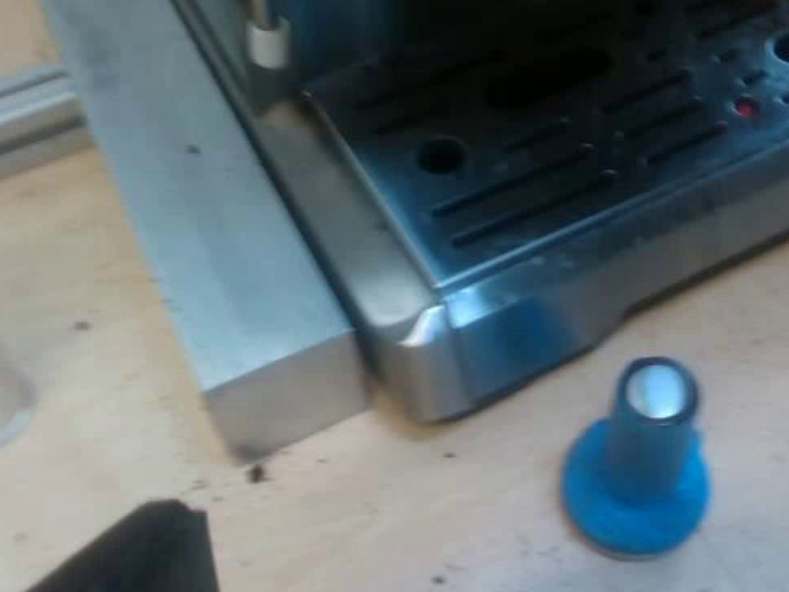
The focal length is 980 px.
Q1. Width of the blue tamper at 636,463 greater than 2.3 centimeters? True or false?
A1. True

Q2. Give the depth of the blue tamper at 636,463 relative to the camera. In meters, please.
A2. I'd say 0.298 meters.

